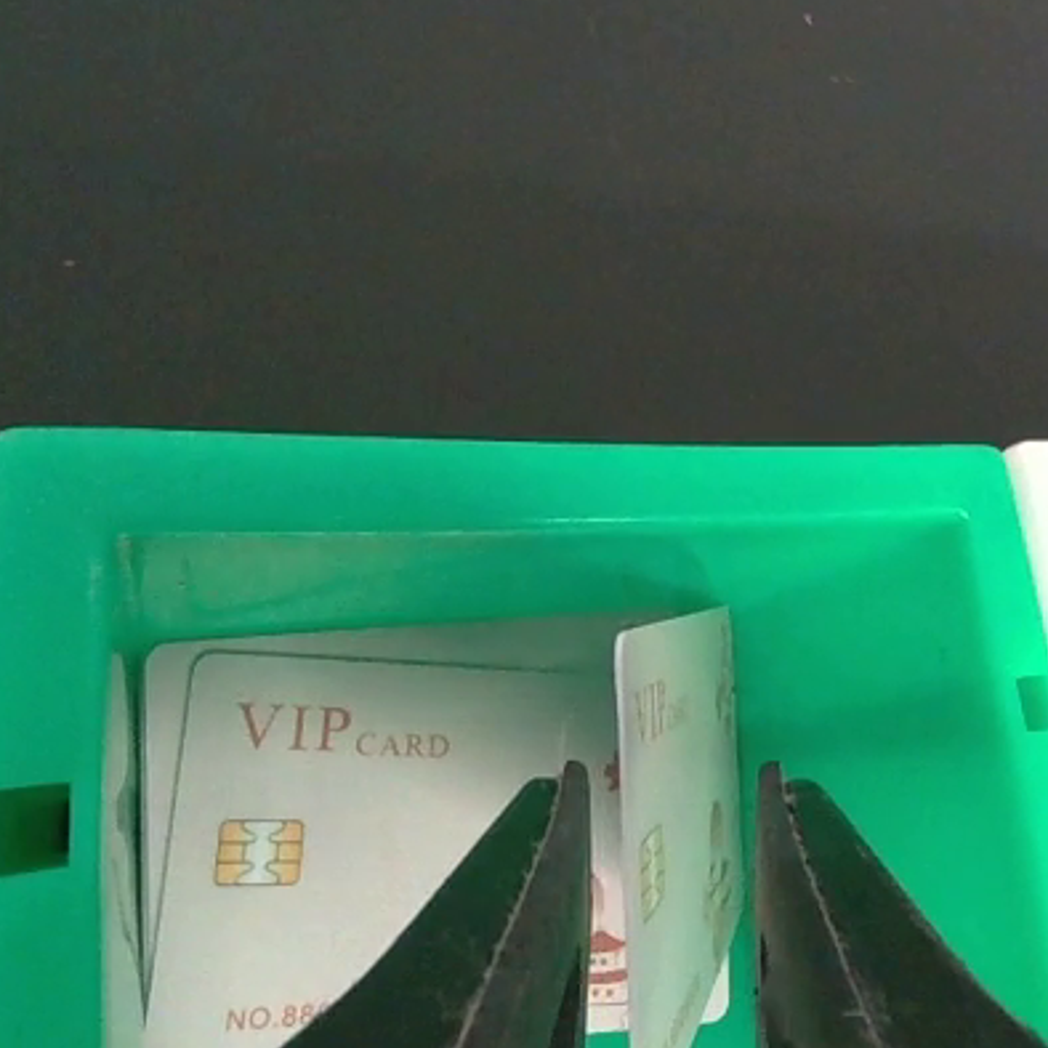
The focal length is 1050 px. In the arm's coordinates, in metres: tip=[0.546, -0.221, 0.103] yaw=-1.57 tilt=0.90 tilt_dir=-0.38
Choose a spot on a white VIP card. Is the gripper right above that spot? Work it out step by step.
White VIP card: pixel (341, 780)
Spot straight below the gripper: (448, 849)
Offset right in the image ≈ -0.021 m
Offset up in the image ≈ 0.009 m
Image right, in the arm's axes = (cos(yaw), sin(yaw)) = (cos(-1.57), sin(-1.57)) = (0.001, -1.000)
Image up, in the arm's axes = (-sin(yaw), cos(yaw)) = (1.000, 0.001)
Move = offset right * image right + offset up * image up = -0.021 * (0.001, -1.000) + 0.009 * (1.000, 0.001) = (0.009, 0.021) m
Goal = tip + move = (0.546, -0.221) + (0.009, 0.021) = (0.555, -0.200) m
Length of the move = sqrt(0.009^2 + 0.021^2) = 0.023 m
Lined up (within 0.02 m)? 0.023 >= 0.02, so no
